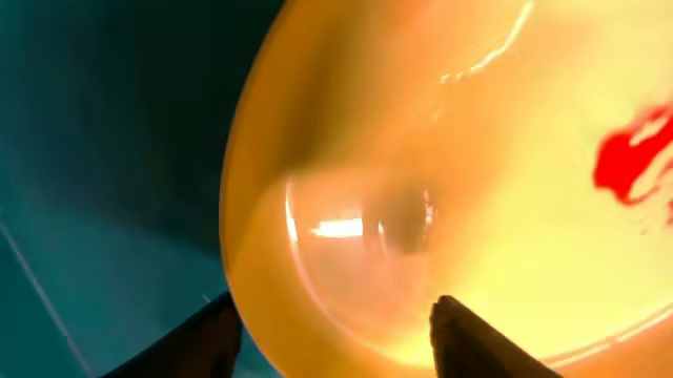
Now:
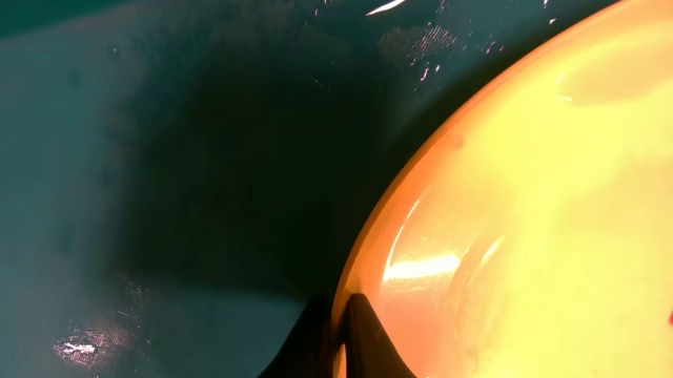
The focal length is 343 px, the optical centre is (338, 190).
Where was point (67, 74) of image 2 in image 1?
out of view
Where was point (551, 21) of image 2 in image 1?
out of view
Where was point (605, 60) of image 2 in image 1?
out of view
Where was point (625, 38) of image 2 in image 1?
out of view
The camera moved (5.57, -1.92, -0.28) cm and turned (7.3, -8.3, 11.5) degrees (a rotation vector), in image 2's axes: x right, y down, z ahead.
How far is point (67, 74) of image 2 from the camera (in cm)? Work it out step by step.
In image 1: out of view, so can't triangulate
Estimated depth ≈ 7.7 cm
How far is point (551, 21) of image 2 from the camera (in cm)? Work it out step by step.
In image 1: out of view, so can't triangulate
Estimated depth ≈ 7.6 cm
